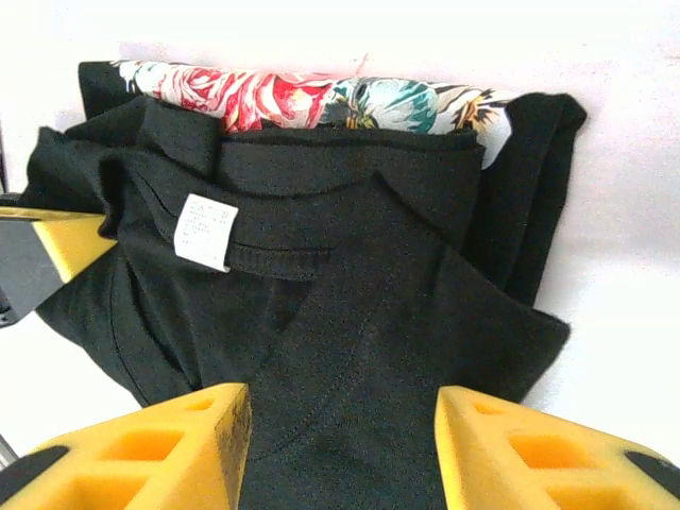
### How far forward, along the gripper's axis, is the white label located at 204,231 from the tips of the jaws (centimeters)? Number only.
9.0

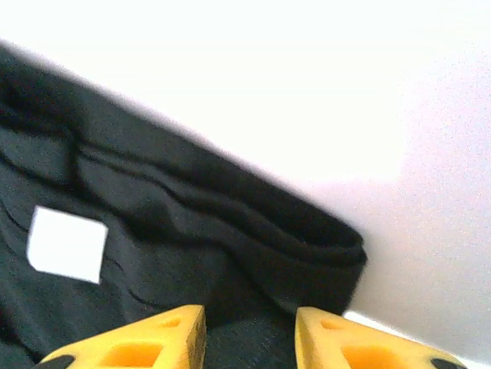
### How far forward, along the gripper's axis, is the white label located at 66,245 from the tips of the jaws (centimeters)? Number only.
4.0

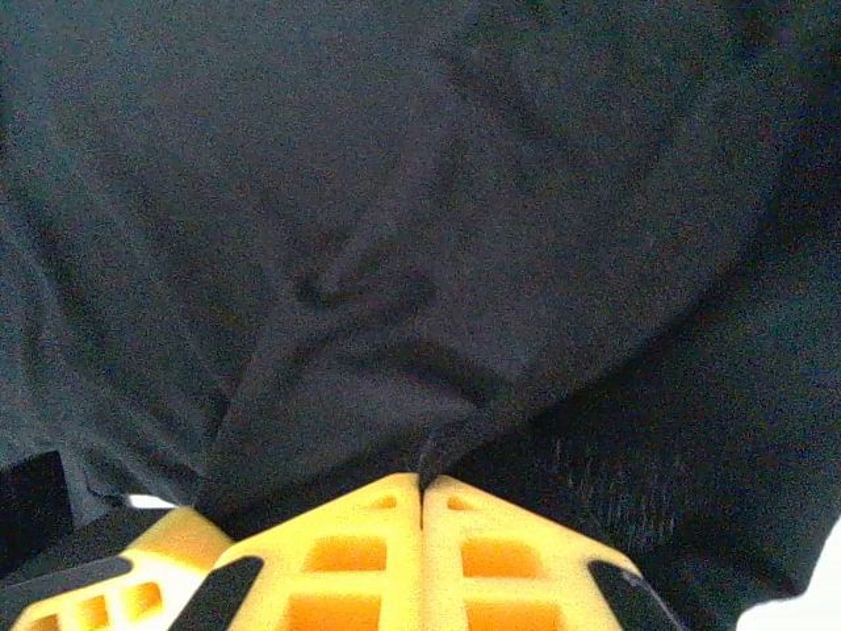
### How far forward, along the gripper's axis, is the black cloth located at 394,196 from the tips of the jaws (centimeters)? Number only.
11.4

